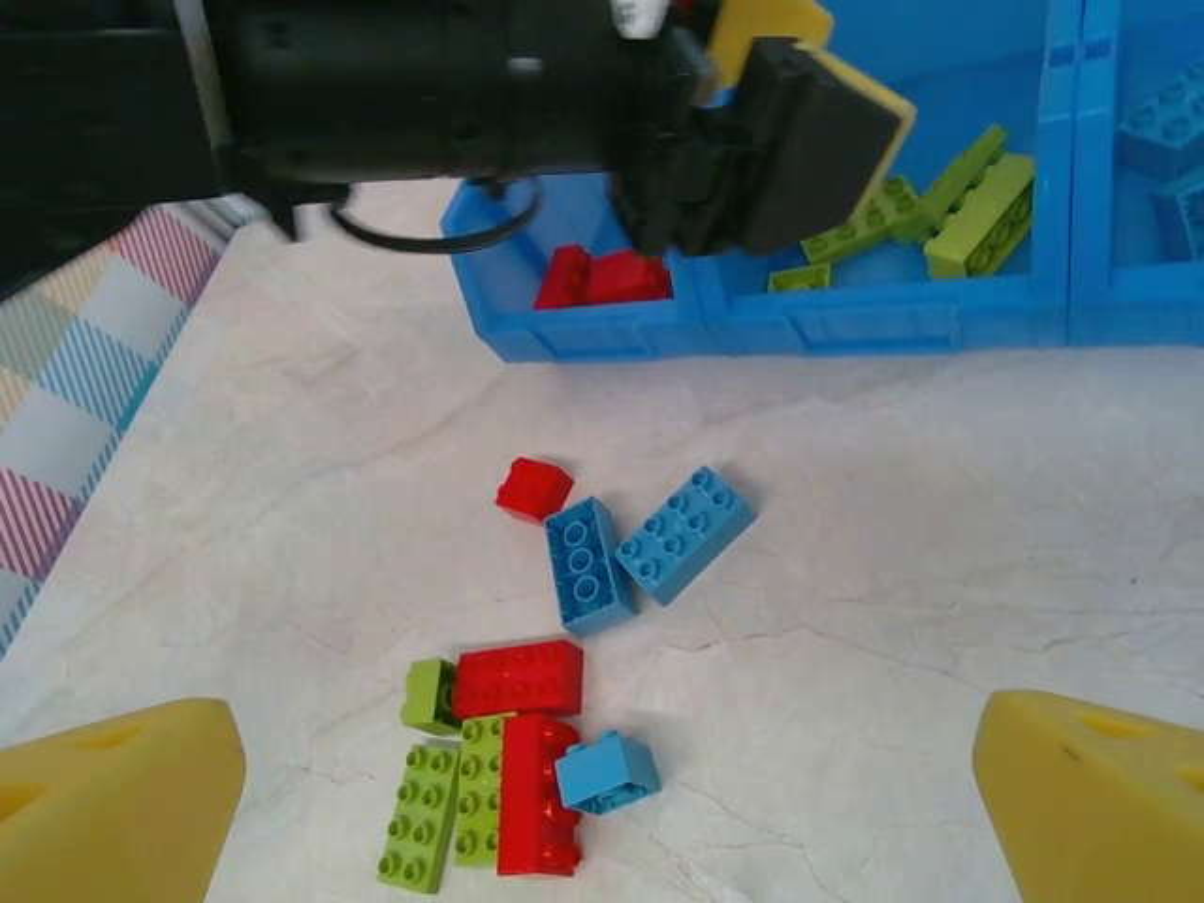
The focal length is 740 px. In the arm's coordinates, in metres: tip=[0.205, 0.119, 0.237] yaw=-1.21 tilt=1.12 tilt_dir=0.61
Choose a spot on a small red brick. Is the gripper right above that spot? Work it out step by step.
Small red brick: pixel (533, 488)
Spot straight below the gripper: (896, 874)
Gap right in the picture ~ -0.148 m
Gap up in the picture ~ 0.194 m
Picture right, in the arm's axes = (cos(yaw), sin(yaw)) = (cos(-1.21), sin(-1.21)) = (0.353, -0.936)
Picture up, in the arm's axes = (-sin(yaw), cos(yaw)) = (0.936, 0.353)
Move = gap right * picture right + gap up * picture up = -0.148 * (0.353, -0.936) + 0.194 * (0.936, 0.353) = (0.129, 0.207) m
Goal = tip + move = (0.205, 0.119) + (0.129, 0.207) = (0.334, 0.326) m
Length of the move = sqrt(0.129**2 + 0.207**2) = 0.244 m
Lined up (within 0.02 m)? 0.244 >= 0.02, so no
